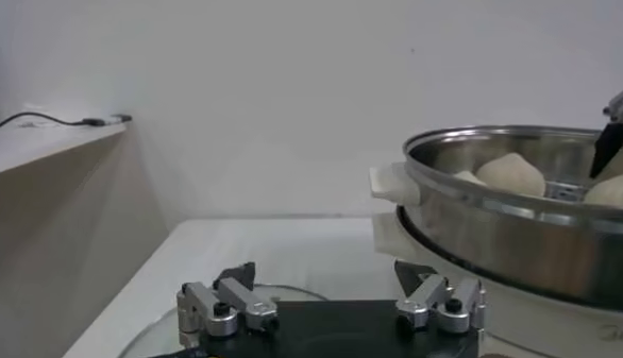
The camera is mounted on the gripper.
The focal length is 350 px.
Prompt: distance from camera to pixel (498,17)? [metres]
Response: 0.603

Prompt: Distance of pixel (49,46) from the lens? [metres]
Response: 0.653

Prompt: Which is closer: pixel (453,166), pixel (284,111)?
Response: pixel (453,166)

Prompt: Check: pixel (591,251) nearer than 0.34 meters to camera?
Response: Yep.

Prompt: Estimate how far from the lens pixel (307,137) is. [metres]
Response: 0.687

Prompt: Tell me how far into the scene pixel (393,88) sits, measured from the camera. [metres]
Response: 0.651

